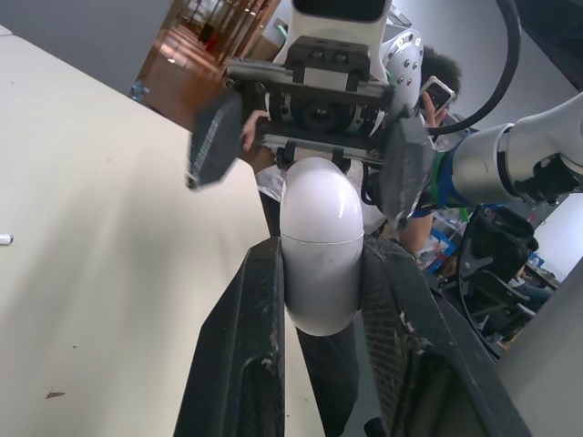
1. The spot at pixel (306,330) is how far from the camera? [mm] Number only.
91
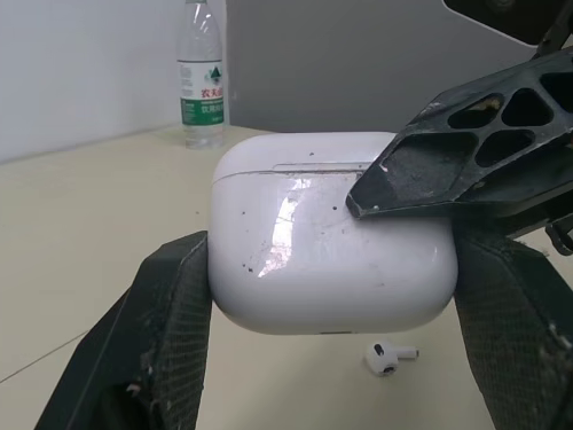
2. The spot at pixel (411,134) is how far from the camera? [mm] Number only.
91
